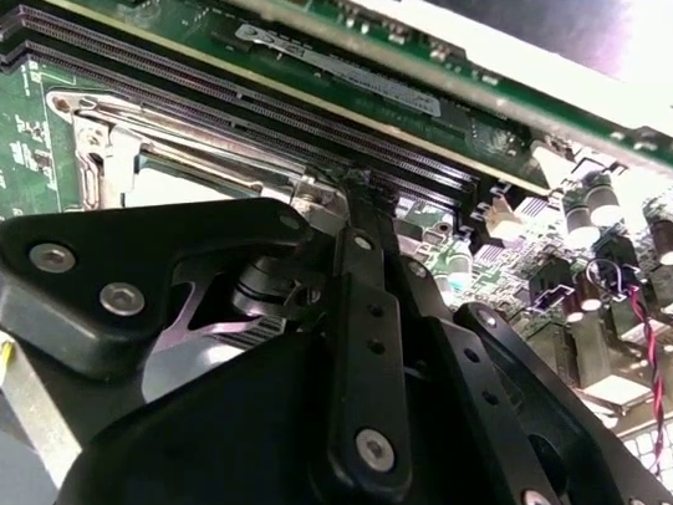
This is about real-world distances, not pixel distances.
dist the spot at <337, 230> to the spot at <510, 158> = 2 inches
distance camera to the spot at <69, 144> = 6 inches
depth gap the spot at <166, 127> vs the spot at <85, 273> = 3 inches
